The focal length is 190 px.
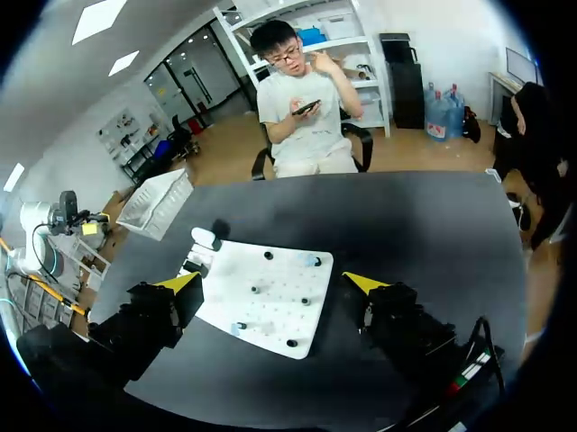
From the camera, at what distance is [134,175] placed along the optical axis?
307.9 cm

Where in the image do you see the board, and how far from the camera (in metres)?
[270,314], 0.240 metres

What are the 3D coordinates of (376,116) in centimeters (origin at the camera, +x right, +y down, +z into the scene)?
(97.7, -93.5, 155.5)

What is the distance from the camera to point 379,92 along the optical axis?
1344 millimetres

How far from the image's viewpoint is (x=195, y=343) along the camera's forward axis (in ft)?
0.804

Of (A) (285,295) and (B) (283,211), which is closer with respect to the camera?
(A) (285,295)

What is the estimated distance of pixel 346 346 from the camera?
0.179 metres

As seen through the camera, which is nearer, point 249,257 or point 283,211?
point 249,257

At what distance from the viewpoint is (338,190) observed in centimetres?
35.5

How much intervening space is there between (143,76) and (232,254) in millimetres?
5539

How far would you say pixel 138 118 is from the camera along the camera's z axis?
3.255 m

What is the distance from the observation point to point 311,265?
270mm

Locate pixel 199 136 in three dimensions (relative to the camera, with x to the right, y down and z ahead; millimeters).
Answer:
(-1852, -1747, 4006)

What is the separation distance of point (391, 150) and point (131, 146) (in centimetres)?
435.3

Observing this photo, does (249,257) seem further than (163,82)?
No

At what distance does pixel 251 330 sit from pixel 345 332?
131mm

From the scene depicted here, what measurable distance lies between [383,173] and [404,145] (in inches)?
59.60

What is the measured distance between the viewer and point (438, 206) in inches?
9.46
